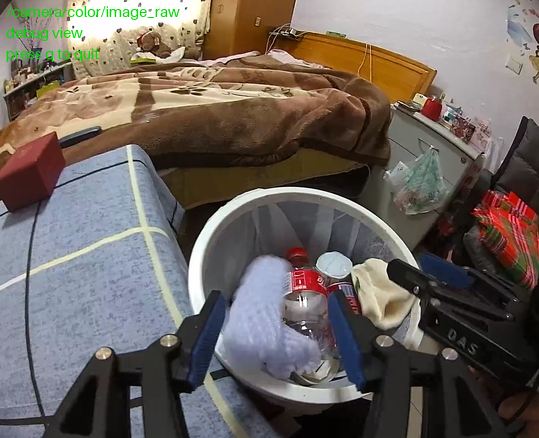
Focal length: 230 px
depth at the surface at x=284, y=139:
65.7 cm
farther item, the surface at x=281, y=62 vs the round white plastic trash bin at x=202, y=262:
The surface at x=281, y=62
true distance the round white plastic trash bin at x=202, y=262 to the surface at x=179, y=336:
12.0 cm
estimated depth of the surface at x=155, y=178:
37.6 cm
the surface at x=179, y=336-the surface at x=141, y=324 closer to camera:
The surface at x=179, y=336
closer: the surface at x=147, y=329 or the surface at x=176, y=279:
The surface at x=147, y=329
